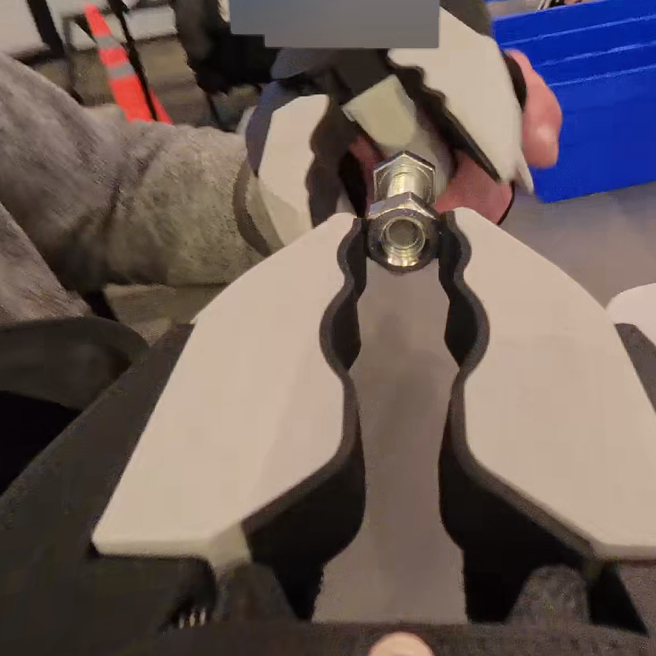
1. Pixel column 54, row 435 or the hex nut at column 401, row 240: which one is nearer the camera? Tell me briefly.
Going with the hex nut at column 401, row 240.
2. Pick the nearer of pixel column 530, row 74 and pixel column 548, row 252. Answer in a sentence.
The nearer one is pixel column 530, row 74.
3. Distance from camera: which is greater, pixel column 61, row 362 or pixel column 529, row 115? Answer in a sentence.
My answer is pixel column 61, row 362.
